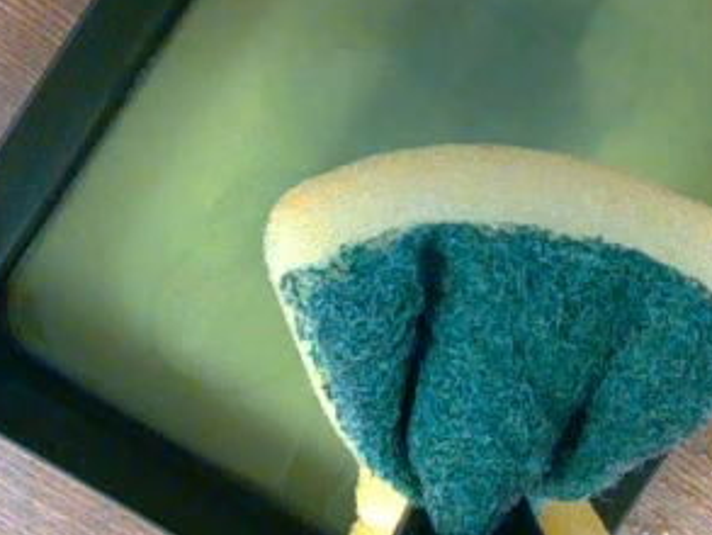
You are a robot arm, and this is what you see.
**Does the gap between the lens and the surface at (35, 334) exceed 53 cm? Format: JSON**
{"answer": false}

**Q: distance between the surface at (61, 331) and the surface at (35, 334) (cm)? Format: JSON**
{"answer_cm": 0.8}

**Need depth of the surface at (705, 351) from the camera. Measure in cm. Format: JSON**
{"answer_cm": 8.0}

